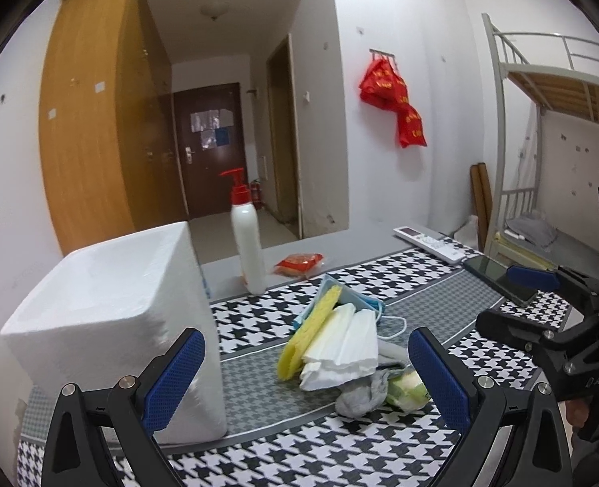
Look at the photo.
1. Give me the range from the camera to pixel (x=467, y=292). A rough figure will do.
approximately 13 in
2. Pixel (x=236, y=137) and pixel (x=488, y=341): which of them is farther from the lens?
pixel (x=236, y=137)
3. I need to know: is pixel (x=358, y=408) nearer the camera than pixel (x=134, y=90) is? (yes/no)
yes
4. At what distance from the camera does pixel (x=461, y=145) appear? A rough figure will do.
approximately 64 in
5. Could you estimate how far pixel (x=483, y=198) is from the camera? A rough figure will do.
approximately 72 in
